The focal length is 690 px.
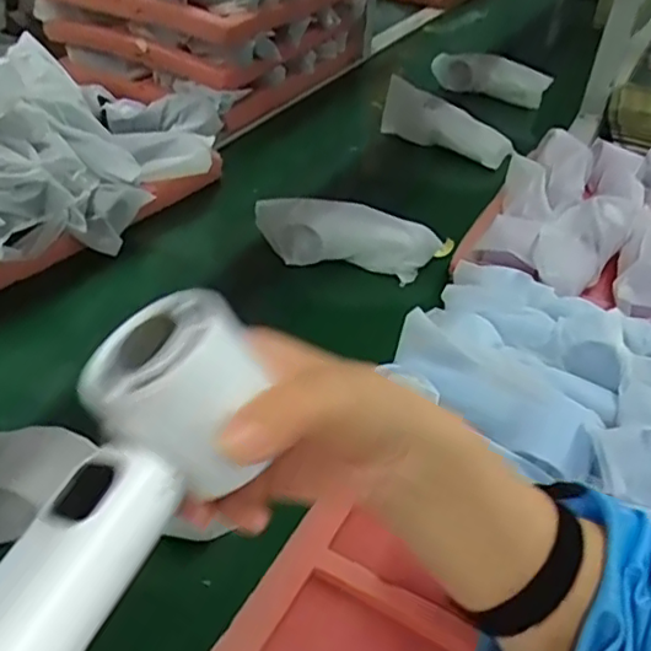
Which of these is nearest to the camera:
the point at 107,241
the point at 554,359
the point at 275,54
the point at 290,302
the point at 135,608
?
the point at 135,608

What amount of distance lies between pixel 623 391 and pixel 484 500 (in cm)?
28.3

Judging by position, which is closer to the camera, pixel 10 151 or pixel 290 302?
pixel 10 151

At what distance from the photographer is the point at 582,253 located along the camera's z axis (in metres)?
0.700

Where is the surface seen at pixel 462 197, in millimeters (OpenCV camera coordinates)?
(214, -201, 1083)

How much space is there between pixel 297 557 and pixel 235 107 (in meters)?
0.723

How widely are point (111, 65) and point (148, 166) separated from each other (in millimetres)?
321

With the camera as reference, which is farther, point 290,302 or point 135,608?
point 290,302

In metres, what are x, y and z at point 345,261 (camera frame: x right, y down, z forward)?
(0.022, -0.070, 0.747)

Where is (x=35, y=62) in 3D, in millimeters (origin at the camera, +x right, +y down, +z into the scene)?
(-317, -287, 755)

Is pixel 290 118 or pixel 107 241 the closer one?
pixel 107 241

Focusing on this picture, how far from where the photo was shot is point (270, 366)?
256mm

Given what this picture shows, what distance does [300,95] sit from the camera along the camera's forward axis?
1.061 metres

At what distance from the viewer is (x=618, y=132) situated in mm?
1113

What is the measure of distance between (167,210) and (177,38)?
289 mm

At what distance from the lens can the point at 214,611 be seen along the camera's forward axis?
0.339 metres

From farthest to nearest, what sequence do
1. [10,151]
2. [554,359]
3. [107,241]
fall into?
[107,241], [10,151], [554,359]

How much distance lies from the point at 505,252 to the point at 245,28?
46.8 centimetres

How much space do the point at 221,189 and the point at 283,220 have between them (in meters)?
0.195

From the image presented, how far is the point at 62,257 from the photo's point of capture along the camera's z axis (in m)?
0.716

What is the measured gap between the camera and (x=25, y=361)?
728mm

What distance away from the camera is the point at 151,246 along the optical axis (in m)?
0.785

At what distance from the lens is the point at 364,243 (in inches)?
28.89
